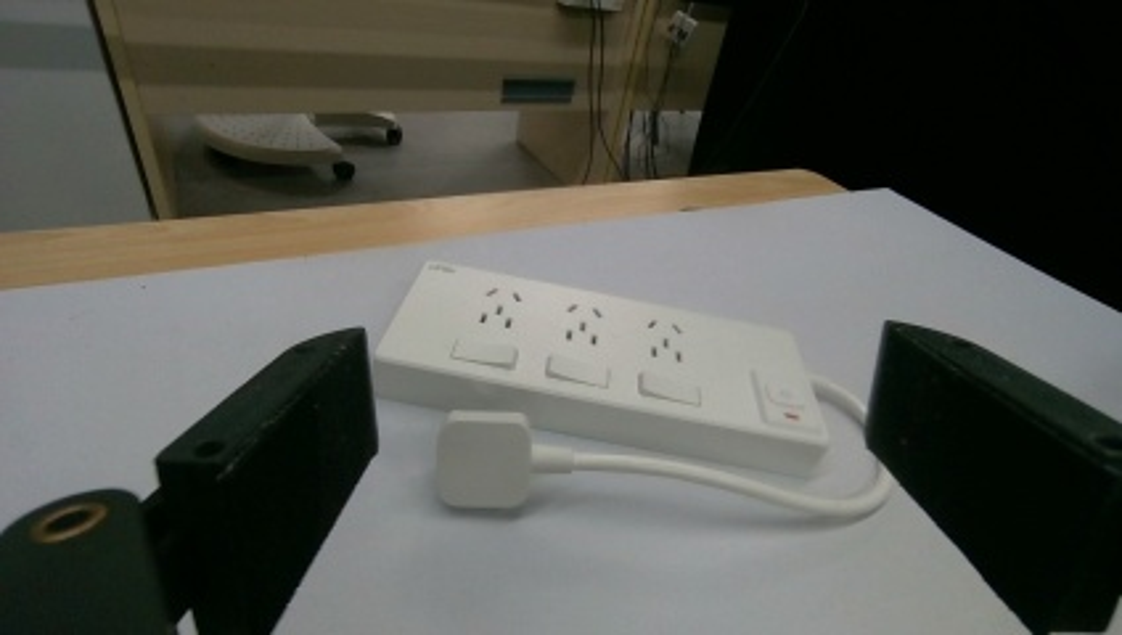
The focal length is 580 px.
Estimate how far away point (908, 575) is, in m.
0.24
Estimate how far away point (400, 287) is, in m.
0.34
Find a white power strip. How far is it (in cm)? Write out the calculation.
Location: (633, 374)
Edges: (391, 325), (819, 410)
Apparent size = sqrt((819 - 391)**2 + (410 - 325)**2) = 436 px
Real size ~ 20.9 cm
Distance from the camera = focal length * real size / apparent size = 580 * 20.9 / 436 = 27.8 cm
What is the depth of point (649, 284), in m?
0.39
